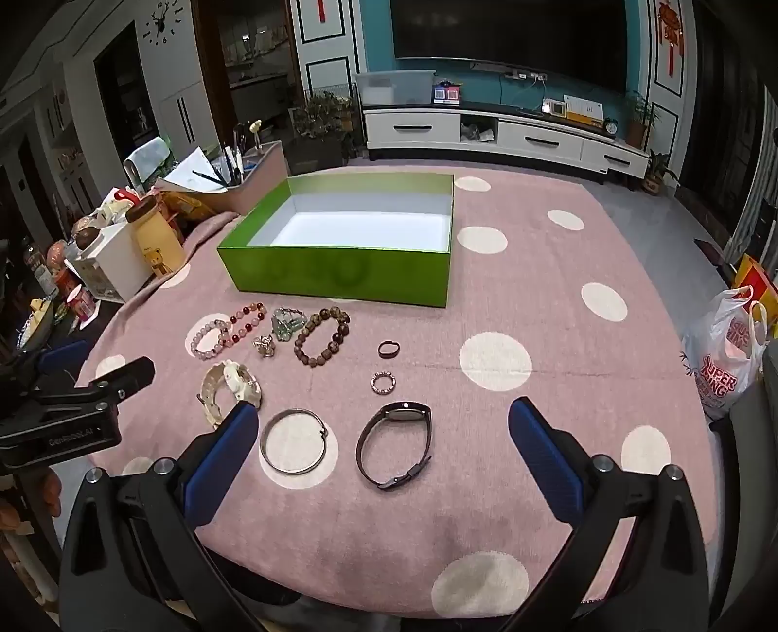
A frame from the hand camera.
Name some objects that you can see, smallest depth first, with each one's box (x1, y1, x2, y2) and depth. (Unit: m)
black fitness tracker: [355, 402, 432, 491]; 0.222 m
pink bead bracelet: [190, 302, 266, 360]; 0.311 m
brown bead bracelet: [294, 307, 350, 368]; 0.316 m
yellow bottle: [126, 195, 186, 277]; 0.385 m
green box: [218, 172, 454, 307]; 0.424 m
clear plastic storage bin: [356, 70, 435, 105]; 1.433 m

